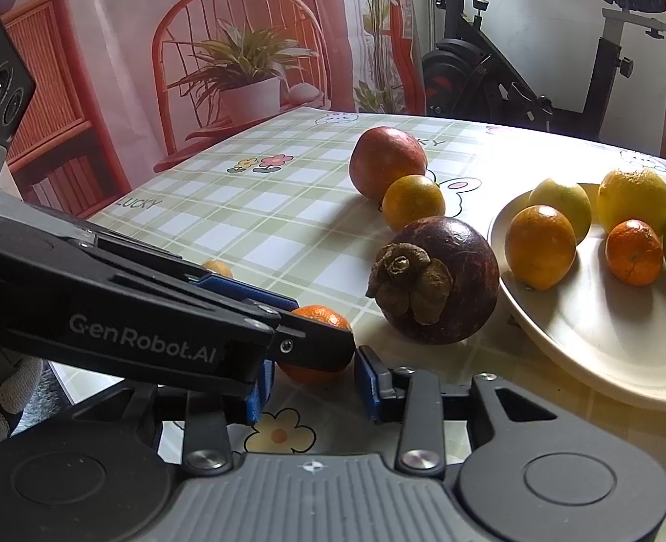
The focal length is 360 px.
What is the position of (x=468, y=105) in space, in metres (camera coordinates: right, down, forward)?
(0.477, -0.564, 1.114)

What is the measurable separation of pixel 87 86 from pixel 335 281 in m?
0.622

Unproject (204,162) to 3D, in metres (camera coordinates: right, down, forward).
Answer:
(-0.180, -0.152, 0.476)

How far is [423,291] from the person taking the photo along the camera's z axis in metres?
0.137

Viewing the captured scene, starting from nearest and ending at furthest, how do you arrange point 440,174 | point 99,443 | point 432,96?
point 99,443, point 440,174, point 432,96

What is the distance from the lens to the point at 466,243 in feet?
0.467

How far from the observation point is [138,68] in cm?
54.2

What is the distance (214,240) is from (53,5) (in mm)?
602

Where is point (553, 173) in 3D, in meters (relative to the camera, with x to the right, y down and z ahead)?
(0.221, -0.095, 0.308)

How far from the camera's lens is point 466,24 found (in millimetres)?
949

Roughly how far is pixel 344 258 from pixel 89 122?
595 mm

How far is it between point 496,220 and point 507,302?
0.070m

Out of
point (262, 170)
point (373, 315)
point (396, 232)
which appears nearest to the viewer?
point (373, 315)

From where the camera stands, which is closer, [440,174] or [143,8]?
[440,174]

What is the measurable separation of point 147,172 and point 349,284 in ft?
1.967

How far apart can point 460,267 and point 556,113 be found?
3.264 feet

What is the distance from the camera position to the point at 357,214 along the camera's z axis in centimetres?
28.8

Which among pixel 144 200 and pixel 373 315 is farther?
pixel 144 200

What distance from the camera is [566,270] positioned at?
166mm

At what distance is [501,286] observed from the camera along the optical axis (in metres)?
0.158

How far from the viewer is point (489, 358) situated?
6.20 inches

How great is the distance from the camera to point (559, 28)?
87.8cm

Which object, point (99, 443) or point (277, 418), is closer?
point (99, 443)
